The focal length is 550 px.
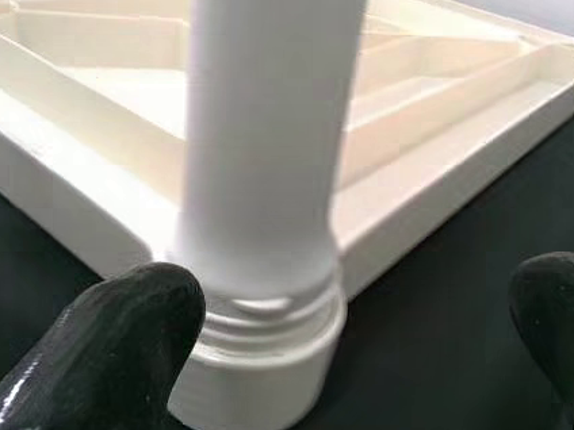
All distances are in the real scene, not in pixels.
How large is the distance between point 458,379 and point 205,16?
13.2 cm

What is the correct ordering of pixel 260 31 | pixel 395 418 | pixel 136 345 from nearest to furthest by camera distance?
pixel 136 345 < pixel 260 31 < pixel 395 418

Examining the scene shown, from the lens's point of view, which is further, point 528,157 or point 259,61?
point 528,157

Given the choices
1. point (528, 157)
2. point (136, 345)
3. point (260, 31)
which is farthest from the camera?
point (528, 157)

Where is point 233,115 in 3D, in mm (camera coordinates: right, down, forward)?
(-11, -21, 115)

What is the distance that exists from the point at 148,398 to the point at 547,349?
6.3 centimetres

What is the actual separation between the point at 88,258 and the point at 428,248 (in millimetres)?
135

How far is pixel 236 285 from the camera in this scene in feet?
0.426

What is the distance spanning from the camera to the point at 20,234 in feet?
0.703

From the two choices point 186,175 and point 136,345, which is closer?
point 136,345

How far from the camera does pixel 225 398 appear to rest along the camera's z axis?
5.52 inches

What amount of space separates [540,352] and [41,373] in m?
0.076

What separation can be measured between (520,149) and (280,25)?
0.252m

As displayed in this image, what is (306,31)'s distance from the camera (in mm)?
105

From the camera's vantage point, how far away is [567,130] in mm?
390

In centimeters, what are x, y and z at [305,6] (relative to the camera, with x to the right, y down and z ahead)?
(0.3, -3.9, 10.3)

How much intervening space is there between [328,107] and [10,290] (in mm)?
135

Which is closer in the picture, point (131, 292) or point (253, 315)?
point (131, 292)

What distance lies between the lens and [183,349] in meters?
0.090

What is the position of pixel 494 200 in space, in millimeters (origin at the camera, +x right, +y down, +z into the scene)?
(107, -7, 278)

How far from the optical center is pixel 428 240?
0.238 metres

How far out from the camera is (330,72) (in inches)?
4.41

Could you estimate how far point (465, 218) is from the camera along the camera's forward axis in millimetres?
258
